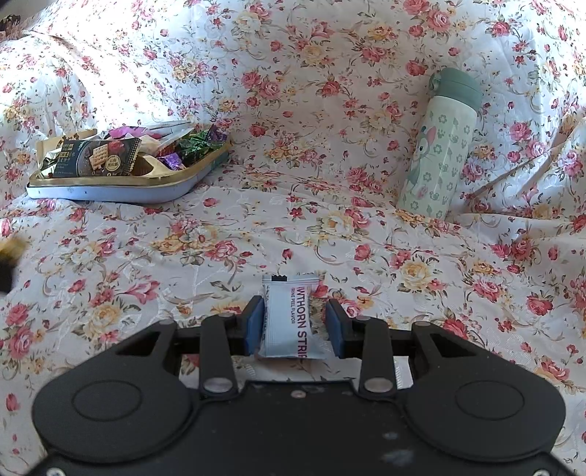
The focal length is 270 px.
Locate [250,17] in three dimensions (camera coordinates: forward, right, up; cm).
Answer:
(23.8, -5.9, 26.3)

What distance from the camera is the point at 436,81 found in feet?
0.811

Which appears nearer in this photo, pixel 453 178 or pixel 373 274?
pixel 373 274

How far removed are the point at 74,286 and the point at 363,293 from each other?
0.217 metres

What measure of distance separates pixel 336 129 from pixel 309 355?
1.042 feet

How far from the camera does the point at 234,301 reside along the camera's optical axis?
0.550 feet

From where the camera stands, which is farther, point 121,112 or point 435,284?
point 121,112

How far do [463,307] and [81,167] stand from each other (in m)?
0.409

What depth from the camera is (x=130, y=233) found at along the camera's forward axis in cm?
21.1

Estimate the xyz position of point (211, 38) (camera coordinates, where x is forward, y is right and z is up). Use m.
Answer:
(0.267, -0.114, 0.259)

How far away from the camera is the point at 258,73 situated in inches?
12.20

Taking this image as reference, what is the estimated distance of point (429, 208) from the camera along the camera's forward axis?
28.6cm

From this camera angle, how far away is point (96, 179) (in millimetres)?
234

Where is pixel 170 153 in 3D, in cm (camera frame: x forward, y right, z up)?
(28.4, -15.3, 10.3)

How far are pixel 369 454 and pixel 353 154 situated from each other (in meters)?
0.375

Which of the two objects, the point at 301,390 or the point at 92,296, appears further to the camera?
the point at 92,296

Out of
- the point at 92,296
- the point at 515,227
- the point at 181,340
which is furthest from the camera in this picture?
the point at 515,227

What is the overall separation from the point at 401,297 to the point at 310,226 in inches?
4.10

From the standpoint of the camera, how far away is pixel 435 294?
7.27 inches

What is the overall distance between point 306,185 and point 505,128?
261mm

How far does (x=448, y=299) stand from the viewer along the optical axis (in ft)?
0.594

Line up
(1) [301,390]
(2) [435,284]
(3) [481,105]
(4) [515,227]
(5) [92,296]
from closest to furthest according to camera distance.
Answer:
(1) [301,390]
(5) [92,296]
(2) [435,284]
(4) [515,227]
(3) [481,105]

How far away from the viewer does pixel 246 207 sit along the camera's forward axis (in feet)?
0.864
